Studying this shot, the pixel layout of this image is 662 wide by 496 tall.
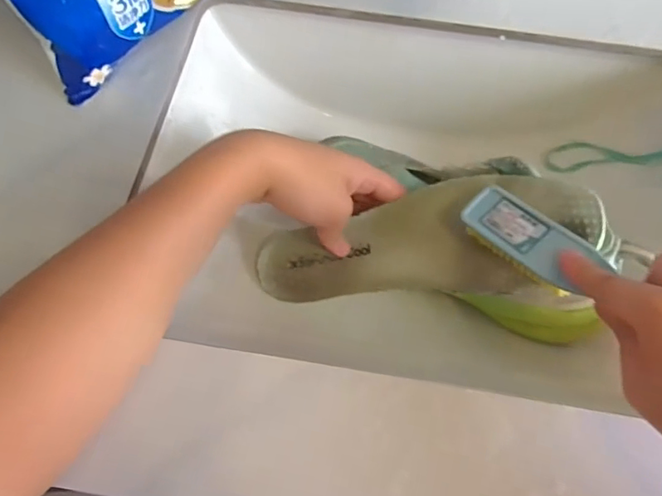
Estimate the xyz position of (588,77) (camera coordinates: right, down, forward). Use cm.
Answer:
(25.3, -16.7, 50.3)

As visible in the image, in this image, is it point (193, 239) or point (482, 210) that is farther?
point (482, 210)

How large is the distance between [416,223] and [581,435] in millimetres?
193

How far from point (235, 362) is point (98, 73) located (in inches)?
9.55

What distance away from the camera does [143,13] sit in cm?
37.7

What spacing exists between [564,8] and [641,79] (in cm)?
11.1

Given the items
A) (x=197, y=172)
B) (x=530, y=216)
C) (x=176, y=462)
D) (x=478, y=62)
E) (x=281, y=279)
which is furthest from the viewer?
(x=478, y=62)

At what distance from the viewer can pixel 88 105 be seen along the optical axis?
395 millimetres

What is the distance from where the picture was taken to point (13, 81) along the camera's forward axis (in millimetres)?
406

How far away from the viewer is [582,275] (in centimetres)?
31.3

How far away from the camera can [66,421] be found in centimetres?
26.4

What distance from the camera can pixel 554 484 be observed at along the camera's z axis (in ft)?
0.942

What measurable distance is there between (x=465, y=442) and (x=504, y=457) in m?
0.023

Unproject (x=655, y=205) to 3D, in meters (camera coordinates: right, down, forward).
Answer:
(0.271, -0.036, 0.428)

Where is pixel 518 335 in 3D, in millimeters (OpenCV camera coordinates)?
(154, 72, 421)

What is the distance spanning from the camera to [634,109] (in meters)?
0.491

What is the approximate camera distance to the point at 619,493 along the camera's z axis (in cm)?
28.5

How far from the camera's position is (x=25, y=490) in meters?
0.248

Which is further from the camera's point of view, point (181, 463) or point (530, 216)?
point (530, 216)

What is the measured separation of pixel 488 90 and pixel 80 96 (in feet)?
1.298

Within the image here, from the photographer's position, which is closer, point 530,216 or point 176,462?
point 176,462

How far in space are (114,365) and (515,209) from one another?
0.283 metres

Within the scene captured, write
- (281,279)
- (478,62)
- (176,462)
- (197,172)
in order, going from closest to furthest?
(176,462) < (197,172) < (281,279) < (478,62)
